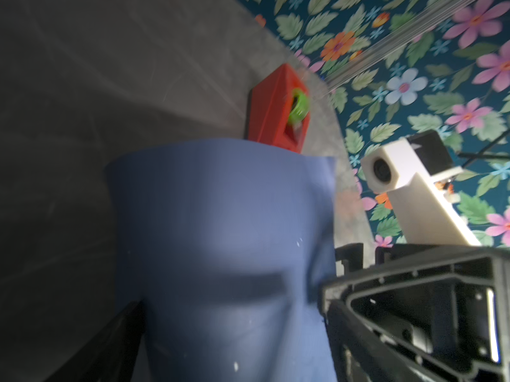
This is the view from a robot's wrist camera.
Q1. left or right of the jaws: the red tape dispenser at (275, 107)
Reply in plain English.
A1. The answer is right.

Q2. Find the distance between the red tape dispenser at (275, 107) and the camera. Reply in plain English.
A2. 27.0 centimetres from the camera.

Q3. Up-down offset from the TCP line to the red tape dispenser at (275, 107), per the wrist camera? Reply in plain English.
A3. Shift 5.5 centimetres up to line up.

